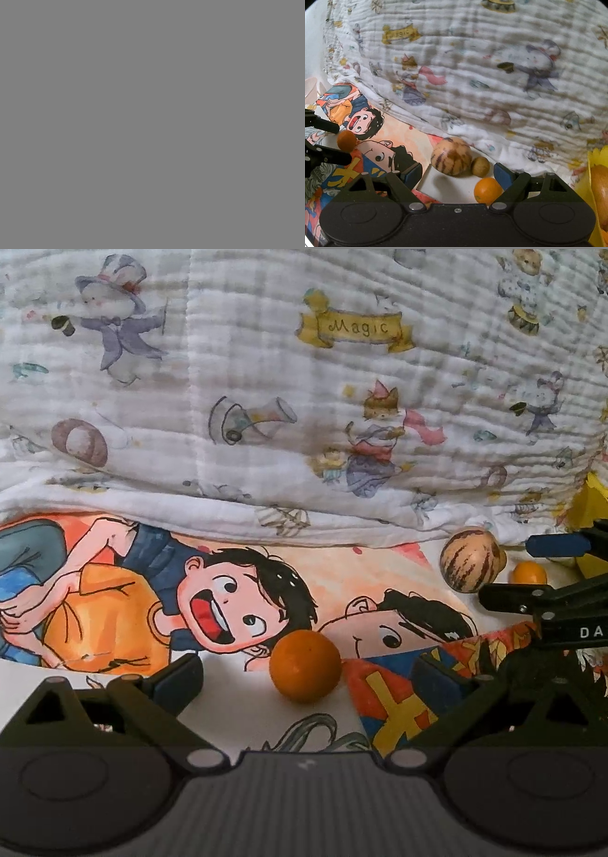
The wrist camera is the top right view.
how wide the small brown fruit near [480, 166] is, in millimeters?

about 26 mm

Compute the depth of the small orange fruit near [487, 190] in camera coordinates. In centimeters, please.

about 15.0 cm

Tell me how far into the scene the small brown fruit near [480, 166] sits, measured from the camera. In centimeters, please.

about 18.2 cm

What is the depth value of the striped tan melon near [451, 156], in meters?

about 0.164 m

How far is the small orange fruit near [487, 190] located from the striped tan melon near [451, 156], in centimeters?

about 5.8 cm

